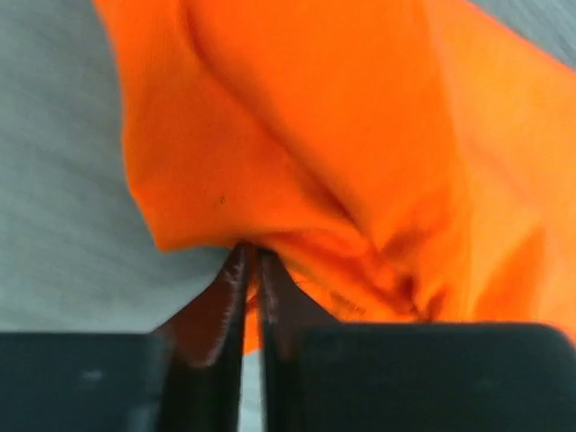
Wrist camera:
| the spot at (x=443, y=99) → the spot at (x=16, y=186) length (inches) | 4.8 |
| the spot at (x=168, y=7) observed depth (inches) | 4.7 |
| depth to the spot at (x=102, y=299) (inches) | 5.5 |
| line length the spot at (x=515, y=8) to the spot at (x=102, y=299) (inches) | 6.7 |
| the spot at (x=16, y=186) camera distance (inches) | 4.8 |
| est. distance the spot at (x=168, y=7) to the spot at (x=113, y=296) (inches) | 3.3 |
